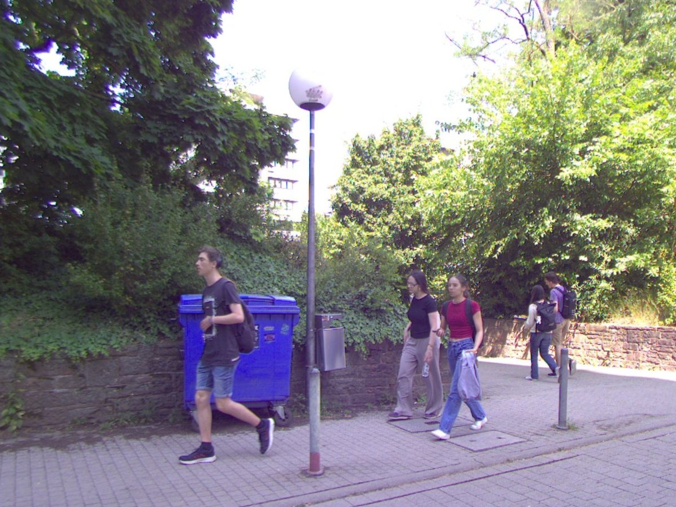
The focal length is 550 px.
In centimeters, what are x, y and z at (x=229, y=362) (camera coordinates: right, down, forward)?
(-91, 89, 467)

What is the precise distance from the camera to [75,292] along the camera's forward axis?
6.76 meters

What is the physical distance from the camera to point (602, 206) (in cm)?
1312

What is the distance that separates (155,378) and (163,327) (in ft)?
2.05

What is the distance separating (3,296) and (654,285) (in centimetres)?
1186

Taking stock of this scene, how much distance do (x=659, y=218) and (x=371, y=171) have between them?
9.60 metres

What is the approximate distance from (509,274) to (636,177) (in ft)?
11.6

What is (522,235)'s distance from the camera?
1238 centimetres

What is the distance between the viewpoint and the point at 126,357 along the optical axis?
6054mm

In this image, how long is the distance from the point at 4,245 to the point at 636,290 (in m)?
11.4

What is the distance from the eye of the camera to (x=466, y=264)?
14.9 m

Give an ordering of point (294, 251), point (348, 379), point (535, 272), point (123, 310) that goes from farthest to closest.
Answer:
1. point (535, 272)
2. point (294, 251)
3. point (348, 379)
4. point (123, 310)

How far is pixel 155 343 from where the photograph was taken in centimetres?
619

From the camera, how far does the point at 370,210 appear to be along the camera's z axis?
19257 mm

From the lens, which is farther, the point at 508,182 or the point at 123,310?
the point at 508,182

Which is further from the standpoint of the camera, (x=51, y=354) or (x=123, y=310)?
(x=123, y=310)

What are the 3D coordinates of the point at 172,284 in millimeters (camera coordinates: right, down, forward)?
(-1993, 375, 6852)

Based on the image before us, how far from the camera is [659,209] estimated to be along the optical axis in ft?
41.6

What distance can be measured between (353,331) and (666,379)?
5695 mm

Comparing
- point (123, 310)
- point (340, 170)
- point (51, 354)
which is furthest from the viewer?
point (340, 170)

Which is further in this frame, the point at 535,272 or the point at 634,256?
the point at 535,272

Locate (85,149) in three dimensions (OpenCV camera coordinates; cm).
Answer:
(-289, -114, 664)

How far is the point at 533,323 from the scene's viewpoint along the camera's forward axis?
9299mm
